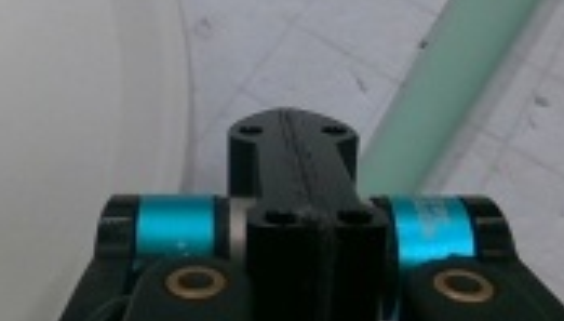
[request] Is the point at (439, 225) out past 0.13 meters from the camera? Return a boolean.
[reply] false
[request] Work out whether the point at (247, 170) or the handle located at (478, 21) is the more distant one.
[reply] handle located at (478, 21)
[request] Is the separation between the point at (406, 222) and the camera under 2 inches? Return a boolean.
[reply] false
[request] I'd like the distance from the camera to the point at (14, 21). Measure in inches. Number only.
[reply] 4.9
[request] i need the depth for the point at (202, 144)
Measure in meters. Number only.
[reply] 0.129
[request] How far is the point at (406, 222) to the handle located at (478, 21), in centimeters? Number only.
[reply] 7.4
